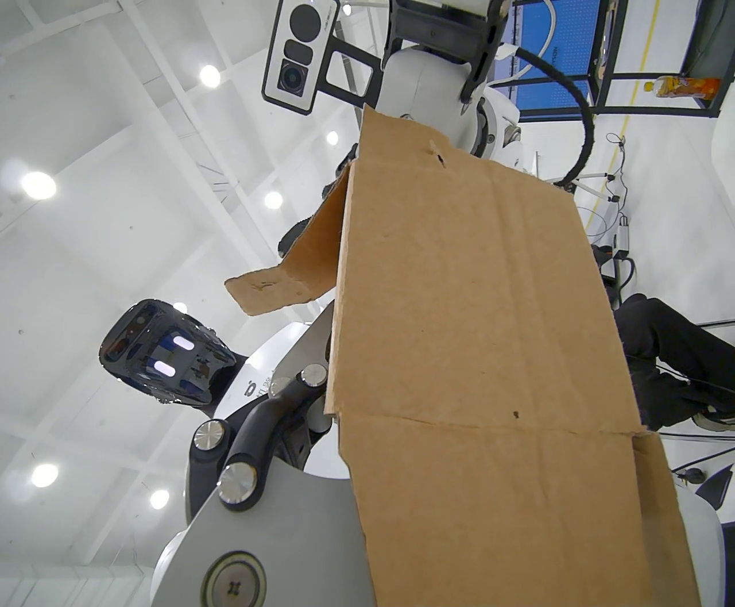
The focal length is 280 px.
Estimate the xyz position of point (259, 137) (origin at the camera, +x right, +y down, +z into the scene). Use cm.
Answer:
(-125.3, -198.1, 350.6)

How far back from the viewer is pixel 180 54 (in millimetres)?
2943

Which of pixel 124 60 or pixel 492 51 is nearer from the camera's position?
pixel 492 51

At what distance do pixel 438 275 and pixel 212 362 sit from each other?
1.759 feet

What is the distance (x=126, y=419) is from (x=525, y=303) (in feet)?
14.317

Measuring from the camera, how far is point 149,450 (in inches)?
130.77

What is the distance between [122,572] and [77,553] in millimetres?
641

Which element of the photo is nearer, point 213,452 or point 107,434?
point 213,452

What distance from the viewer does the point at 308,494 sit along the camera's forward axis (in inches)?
2.22

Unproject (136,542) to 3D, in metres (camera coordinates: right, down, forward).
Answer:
(-2.915, 3.346, 3.314)

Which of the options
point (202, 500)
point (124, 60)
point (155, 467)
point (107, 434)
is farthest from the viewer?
point (155, 467)

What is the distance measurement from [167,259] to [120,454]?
2.397 metres

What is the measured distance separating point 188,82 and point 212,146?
30.65 inches

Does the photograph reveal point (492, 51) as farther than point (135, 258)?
No

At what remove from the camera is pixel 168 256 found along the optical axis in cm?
318.2

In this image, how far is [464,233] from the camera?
7.6cm

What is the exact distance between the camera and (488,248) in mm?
75

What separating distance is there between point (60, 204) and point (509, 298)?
3.778m

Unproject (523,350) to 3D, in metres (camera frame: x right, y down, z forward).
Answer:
(0.040, 0.014, 0.064)

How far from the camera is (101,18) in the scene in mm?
2406

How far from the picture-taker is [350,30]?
367.0 cm

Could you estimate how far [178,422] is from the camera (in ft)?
11.586

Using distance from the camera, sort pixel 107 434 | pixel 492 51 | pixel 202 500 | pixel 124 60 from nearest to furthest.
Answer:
1. pixel 202 500
2. pixel 492 51
3. pixel 124 60
4. pixel 107 434
